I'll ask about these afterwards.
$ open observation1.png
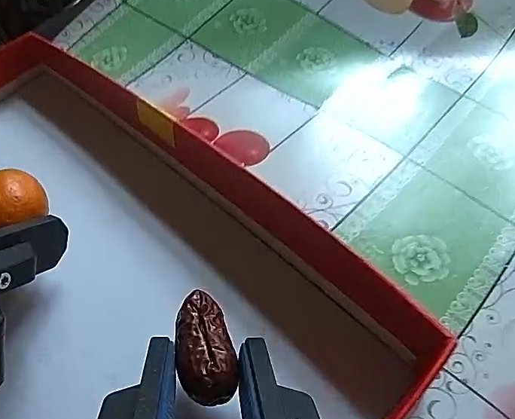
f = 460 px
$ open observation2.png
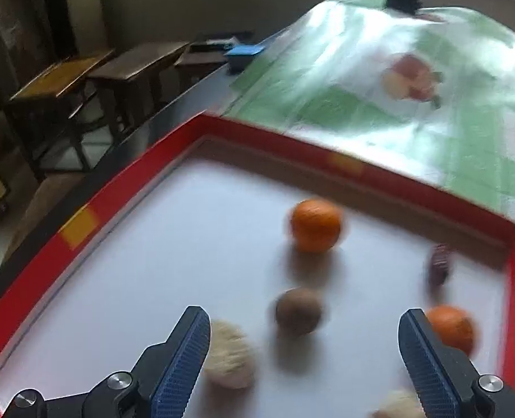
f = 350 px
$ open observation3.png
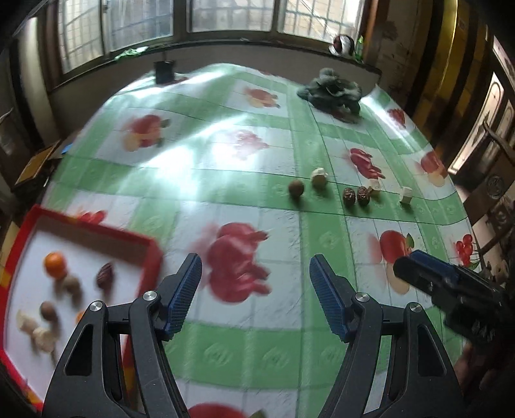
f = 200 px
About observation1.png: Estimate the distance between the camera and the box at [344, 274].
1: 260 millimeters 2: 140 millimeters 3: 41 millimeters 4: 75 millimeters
2
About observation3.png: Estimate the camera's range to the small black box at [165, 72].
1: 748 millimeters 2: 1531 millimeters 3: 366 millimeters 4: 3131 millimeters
3
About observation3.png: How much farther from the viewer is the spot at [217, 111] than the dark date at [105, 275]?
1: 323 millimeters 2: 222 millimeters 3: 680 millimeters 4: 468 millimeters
2
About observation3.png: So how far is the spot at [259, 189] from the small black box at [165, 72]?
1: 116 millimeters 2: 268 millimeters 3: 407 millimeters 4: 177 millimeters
3
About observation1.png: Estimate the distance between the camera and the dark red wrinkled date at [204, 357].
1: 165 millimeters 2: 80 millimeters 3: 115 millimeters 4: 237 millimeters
3
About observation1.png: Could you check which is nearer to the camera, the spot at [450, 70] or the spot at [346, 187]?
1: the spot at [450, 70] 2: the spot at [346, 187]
2
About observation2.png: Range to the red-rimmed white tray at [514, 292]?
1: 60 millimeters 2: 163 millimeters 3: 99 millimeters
2
